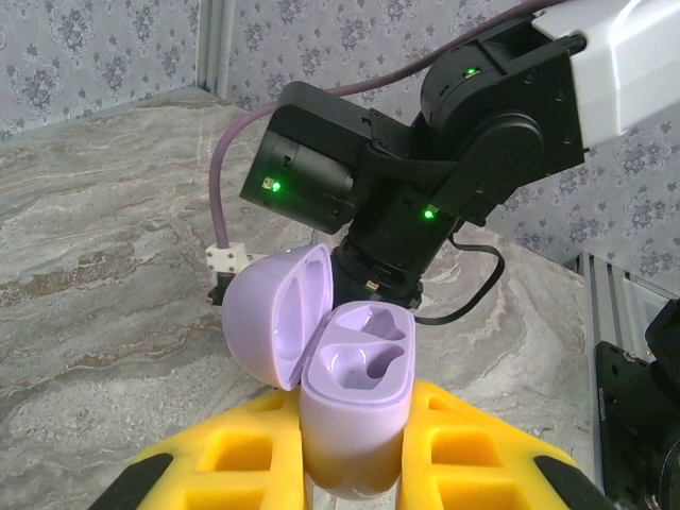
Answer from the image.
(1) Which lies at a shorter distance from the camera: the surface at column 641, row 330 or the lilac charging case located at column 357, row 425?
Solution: the lilac charging case located at column 357, row 425
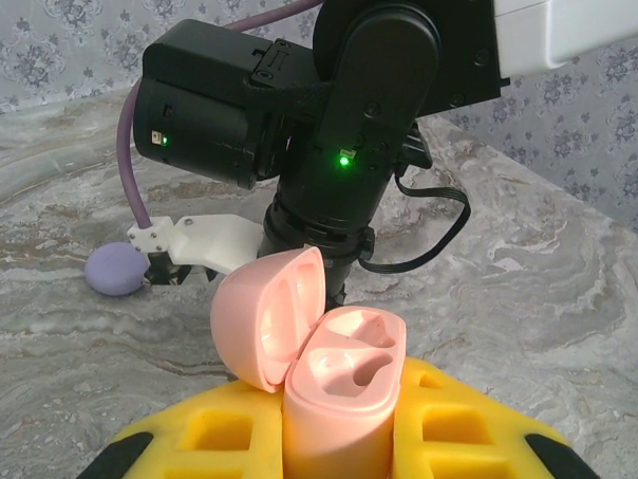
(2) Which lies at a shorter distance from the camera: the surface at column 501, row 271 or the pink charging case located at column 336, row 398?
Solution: the pink charging case located at column 336, row 398
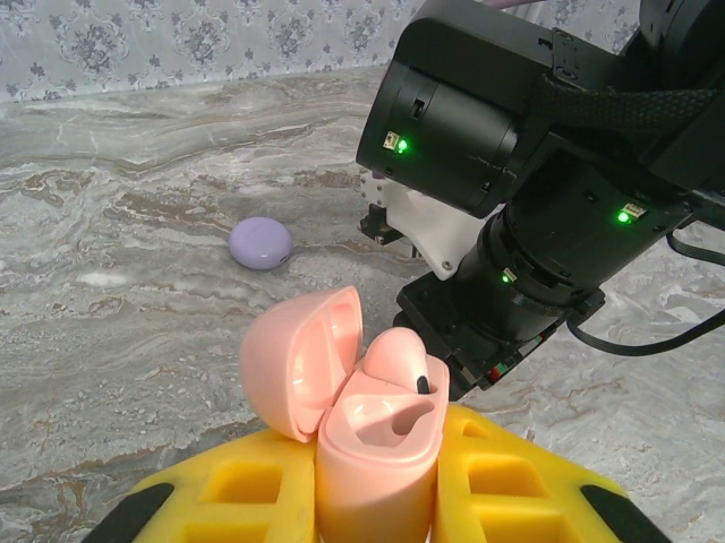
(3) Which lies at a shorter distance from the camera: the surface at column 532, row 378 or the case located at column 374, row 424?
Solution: the case located at column 374, row 424
